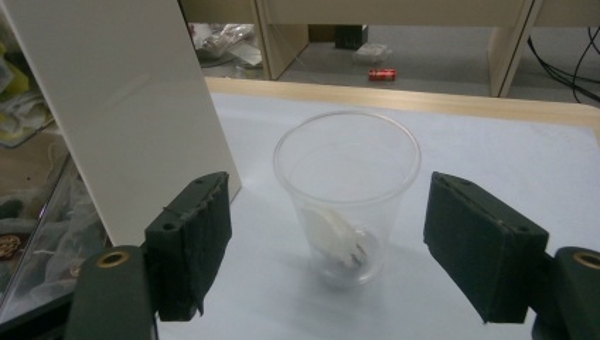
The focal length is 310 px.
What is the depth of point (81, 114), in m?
0.131
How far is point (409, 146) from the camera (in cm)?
15.5
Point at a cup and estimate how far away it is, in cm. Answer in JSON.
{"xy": [340, 140], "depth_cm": 17.6}
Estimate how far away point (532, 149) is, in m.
0.264
